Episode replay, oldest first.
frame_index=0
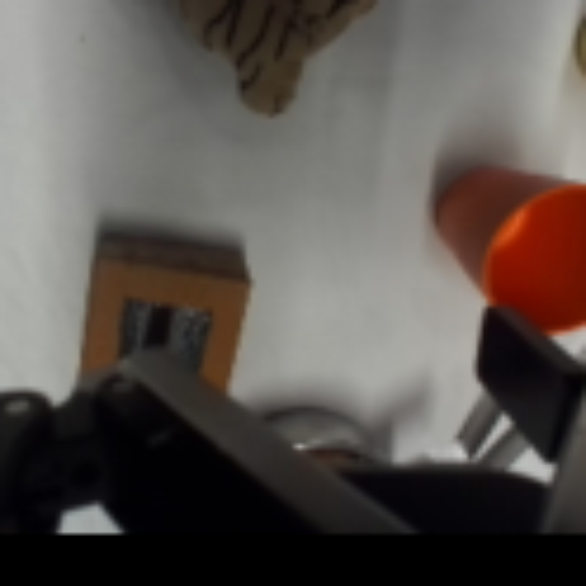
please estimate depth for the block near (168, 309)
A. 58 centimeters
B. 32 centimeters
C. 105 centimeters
B
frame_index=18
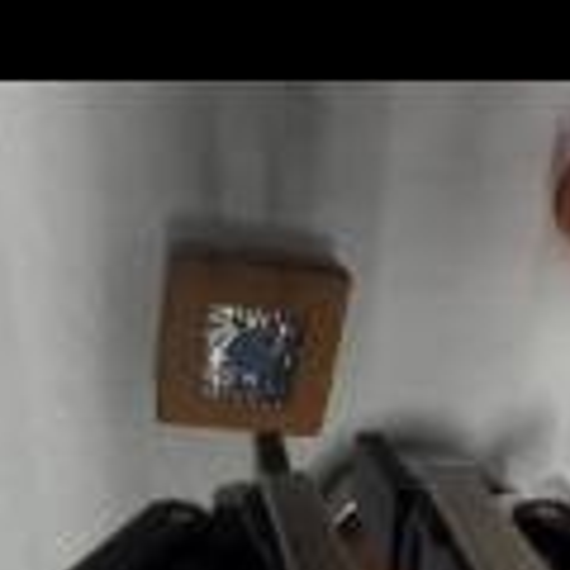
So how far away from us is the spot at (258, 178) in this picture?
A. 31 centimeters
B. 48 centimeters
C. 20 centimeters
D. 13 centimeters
A
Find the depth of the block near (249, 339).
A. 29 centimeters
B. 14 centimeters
A
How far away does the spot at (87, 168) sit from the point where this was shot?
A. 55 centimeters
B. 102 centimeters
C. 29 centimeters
C
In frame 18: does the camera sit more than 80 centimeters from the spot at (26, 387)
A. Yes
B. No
B
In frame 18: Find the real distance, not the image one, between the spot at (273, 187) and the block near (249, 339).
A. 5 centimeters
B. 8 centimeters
B
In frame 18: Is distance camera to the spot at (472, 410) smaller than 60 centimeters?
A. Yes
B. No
A
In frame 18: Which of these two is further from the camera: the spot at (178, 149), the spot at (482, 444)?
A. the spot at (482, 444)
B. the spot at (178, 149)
A
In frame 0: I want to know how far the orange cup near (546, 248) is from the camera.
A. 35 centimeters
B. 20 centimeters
A
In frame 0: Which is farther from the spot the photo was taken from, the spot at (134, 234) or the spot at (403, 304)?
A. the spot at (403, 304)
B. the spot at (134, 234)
A
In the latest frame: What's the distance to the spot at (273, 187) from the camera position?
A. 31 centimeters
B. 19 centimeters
A
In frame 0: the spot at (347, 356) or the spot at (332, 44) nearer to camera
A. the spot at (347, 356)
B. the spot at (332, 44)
B
